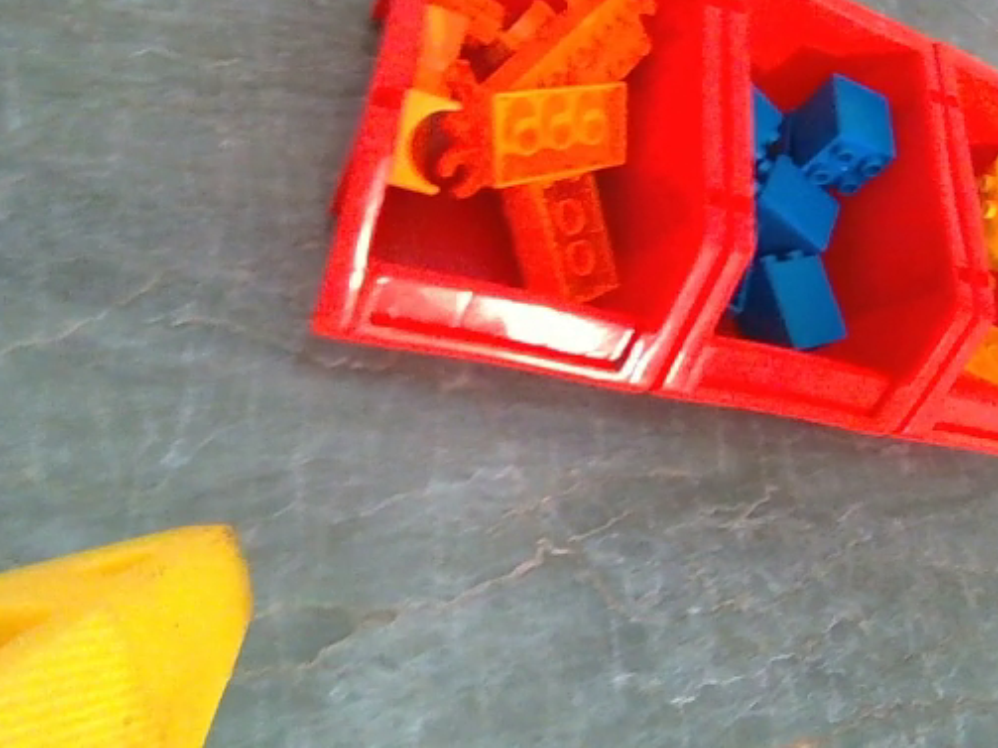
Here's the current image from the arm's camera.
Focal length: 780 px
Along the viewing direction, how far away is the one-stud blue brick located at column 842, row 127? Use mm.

341 mm.

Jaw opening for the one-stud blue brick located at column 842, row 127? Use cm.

5 cm.

